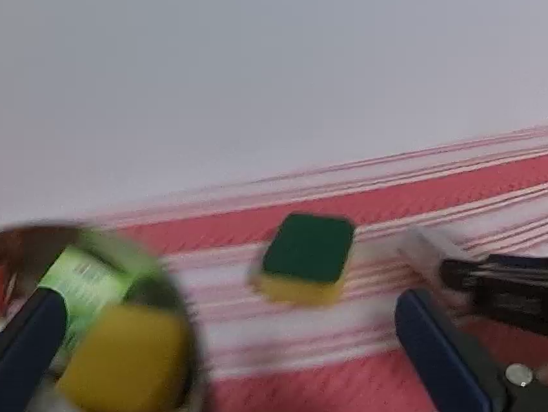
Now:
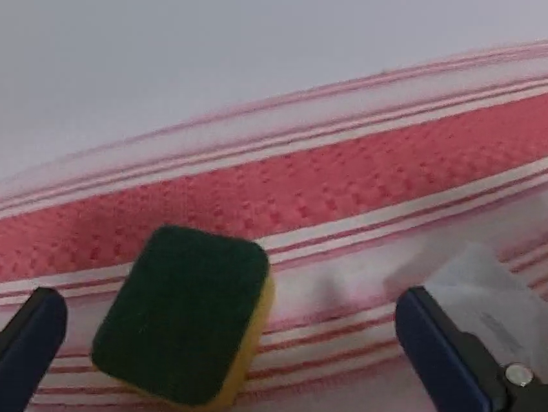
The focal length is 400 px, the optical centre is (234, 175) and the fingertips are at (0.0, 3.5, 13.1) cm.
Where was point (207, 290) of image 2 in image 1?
[321, 241]
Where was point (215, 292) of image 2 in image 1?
[325, 247]
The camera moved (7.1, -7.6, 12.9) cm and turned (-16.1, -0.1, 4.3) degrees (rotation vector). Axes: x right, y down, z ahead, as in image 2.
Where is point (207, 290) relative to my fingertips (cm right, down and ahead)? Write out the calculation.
In image 1: (321, 241)
Lens distortion: small
With the camera's turn undone = (321, 241) rotated by (16.1, 0.1, -4.3) degrees = (322, 121)
Shift in y = 121 − 290 = -169 px
Pixels from centre = 121 − 175 = -54 px
Depth = (focal length × move down − pixels from centre × move ahead) ÷ shift = (400 × (-7.6) − (-54) × 12.9) ÷ (-169) = (-3040 − (-696.6)) ÷ (-169) = -2343.4 ÷ (-169) = 13.9 cm
Right of the camera ≈ -1.0 cm
Down from the camera ≈ 4.1 cm
Offset = (right, down, depth) − fingertips = (-1.0, 4.1, 13.9) − (0.0, 3.5, 13.1) = (-1.0, 0.6, 0.8) cm
Is that point where the fingertips would close? maybe
